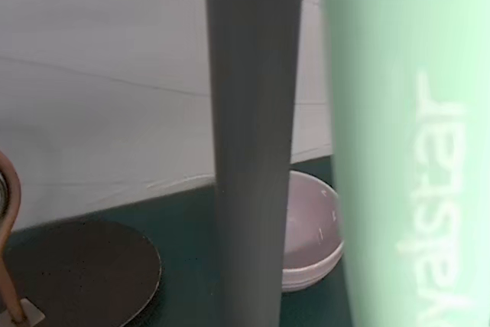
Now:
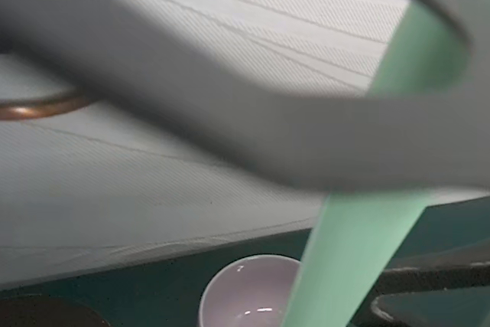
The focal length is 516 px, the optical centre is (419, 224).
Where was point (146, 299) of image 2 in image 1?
[180, 221]
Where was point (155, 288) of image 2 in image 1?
[185, 212]
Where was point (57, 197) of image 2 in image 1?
[93, 133]
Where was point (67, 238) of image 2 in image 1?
[108, 172]
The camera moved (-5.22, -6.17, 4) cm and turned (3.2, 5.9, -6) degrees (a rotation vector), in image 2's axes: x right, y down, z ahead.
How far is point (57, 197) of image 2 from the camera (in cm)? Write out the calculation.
Match in image 1: (93, 133)
Lens distortion: small, but non-square pixels can throw off triangulation
Estimated depth ≈ 37.8 cm
